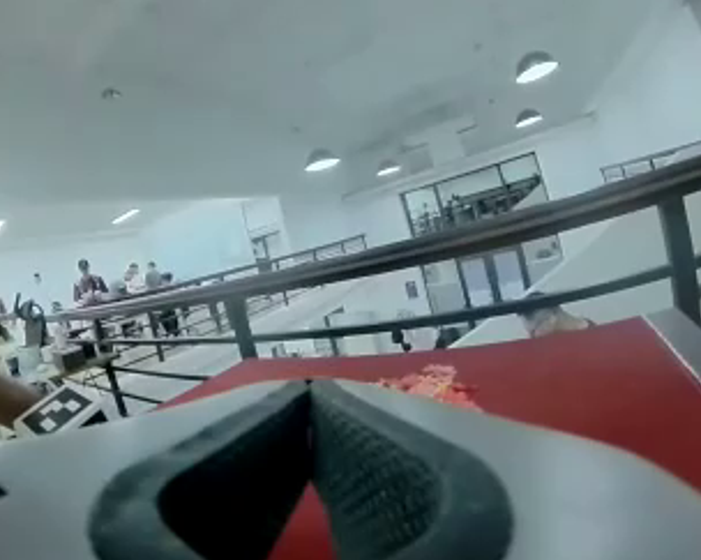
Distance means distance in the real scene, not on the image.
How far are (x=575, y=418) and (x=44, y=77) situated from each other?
4.906m

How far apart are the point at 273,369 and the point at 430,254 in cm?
60.1

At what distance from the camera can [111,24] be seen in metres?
2.360

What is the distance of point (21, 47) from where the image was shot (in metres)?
2.040

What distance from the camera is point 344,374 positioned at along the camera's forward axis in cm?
93.3

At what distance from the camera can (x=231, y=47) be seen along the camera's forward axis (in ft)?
11.238

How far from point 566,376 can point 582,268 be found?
1851 millimetres

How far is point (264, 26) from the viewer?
127.41 inches

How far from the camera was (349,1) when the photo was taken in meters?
3.191

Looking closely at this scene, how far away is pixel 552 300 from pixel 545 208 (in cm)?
25.3

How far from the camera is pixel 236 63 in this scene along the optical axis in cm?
377.3

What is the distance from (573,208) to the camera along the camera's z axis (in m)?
0.775

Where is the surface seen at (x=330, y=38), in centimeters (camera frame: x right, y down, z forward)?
(-18.9, -310.3, 380.5)

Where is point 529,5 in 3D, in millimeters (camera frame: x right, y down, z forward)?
(2625, -3623, 3677)

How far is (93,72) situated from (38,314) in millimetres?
2853

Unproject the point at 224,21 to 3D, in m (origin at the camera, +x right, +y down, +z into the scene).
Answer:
(-1.332, -2.784, 2.962)

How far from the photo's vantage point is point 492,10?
3781 mm
